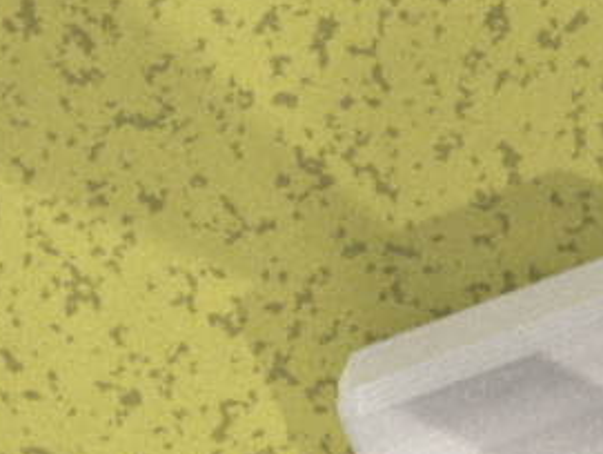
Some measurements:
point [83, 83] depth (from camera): 9.9 centimetres
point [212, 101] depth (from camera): 9.9 centimetres
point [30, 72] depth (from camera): 10.0 centimetres
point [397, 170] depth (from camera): 9.9 centimetres
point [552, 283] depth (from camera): 9.7 centimetres
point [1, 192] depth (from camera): 10.2 centimetres
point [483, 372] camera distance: 8.8 centimetres
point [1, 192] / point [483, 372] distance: 5.2 centimetres
